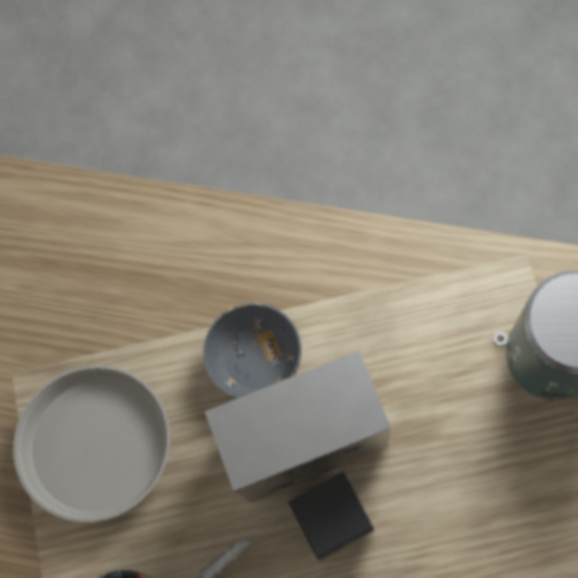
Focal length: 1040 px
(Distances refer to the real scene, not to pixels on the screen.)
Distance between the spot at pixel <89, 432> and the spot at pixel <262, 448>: 0.172 metres
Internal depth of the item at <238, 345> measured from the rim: 0.028 metres
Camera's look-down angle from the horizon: 73°
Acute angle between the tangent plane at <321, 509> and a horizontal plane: 0°
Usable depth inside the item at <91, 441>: 0.017 metres
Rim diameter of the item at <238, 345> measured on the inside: 0.072 metres
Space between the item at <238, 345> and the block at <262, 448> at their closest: 0.008 metres
